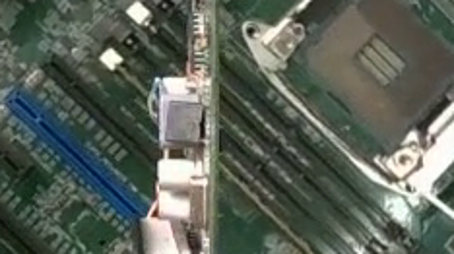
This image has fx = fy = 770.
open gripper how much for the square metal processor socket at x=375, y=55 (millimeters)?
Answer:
57 mm.
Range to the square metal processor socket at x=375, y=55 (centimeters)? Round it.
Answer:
32 cm.
